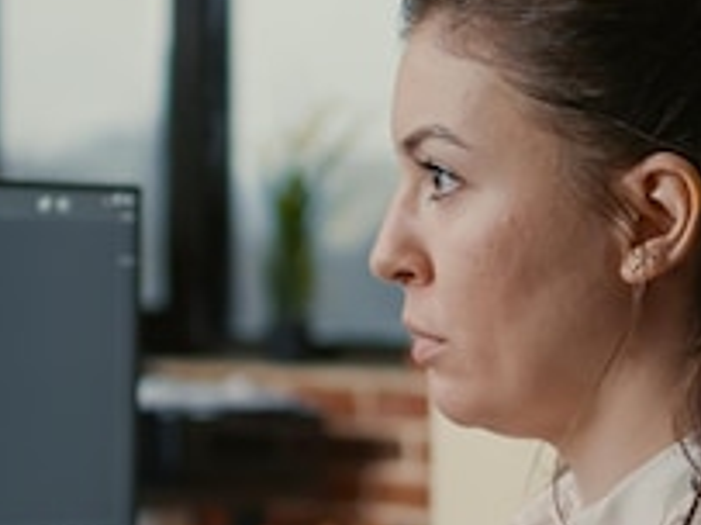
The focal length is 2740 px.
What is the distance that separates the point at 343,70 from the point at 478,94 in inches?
143

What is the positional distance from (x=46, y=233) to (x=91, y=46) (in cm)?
372

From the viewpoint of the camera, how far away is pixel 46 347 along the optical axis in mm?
1861

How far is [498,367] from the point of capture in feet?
4.49

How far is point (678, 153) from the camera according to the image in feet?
4.34

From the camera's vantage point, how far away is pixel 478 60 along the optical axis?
4.45ft

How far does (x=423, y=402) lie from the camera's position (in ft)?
15.0

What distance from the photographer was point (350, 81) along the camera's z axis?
4971mm

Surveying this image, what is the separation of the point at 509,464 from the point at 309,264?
2.67m

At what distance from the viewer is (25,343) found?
186cm

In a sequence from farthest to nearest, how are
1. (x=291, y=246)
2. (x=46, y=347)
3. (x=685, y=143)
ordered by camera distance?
(x=291, y=246) > (x=46, y=347) > (x=685, y=143)

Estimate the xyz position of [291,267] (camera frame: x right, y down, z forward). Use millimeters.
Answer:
(-107, 10, 4995)

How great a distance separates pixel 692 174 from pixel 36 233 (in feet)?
2.14

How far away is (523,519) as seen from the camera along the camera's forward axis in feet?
4.86

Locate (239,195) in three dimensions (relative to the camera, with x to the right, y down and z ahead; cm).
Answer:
(-21, -13, 529)

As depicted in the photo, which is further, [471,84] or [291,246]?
[291,246]

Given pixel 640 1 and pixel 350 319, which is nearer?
pixel 640 1

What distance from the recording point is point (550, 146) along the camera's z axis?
134 cm

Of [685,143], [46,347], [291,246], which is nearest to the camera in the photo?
[685,143]

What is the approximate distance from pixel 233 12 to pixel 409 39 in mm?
3873

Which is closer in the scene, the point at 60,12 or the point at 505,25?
the point at 505,25

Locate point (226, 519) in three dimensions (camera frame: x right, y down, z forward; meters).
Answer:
(-0.21, 0.44, 4.66)

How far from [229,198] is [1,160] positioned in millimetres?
689
